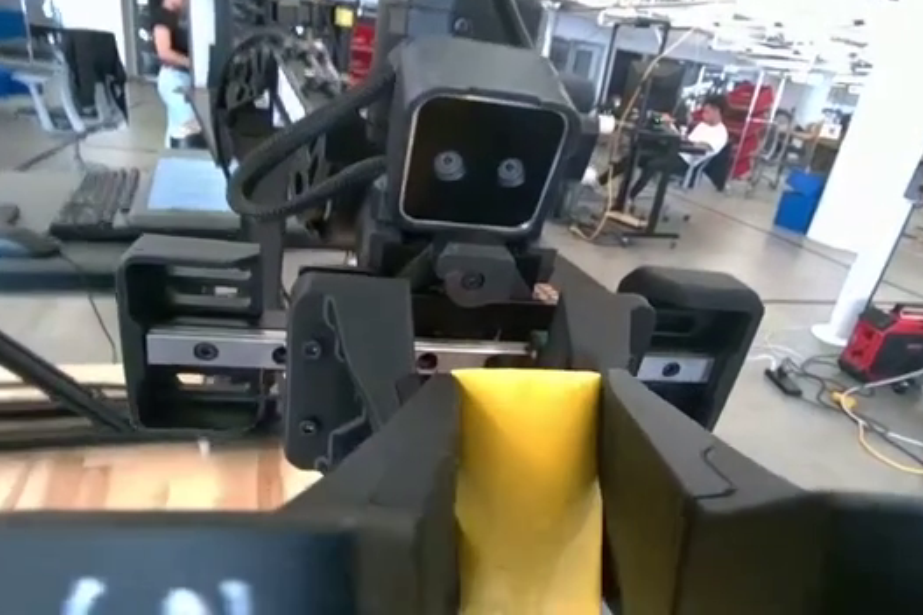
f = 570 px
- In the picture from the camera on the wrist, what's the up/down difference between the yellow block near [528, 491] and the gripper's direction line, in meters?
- Down: 0.008 m.
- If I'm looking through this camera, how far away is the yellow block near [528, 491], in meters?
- 0.096 m.
